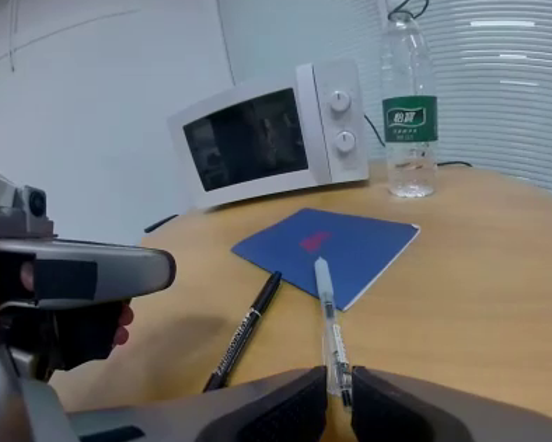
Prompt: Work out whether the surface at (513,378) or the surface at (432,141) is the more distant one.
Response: From the camera's viewpoint, the farther of the surface at (513,378) and the surface at (432,141) is the surface at (432,141).

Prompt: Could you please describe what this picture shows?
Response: A robot or hand-held gripper is positioned over a wooden table holding a blue booklet, a black marker, a pen, a white microwave and a clear plastic bottle with a green label.

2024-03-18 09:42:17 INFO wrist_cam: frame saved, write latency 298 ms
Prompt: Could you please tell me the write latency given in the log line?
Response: The write latency is 298 ms.

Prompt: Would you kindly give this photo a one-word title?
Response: Tabletop

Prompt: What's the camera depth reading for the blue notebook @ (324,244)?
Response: The depth at the blue notebook @ (324,244) is 24.0 cm.

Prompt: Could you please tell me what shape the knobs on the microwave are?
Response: The knobs on the microwave are round.

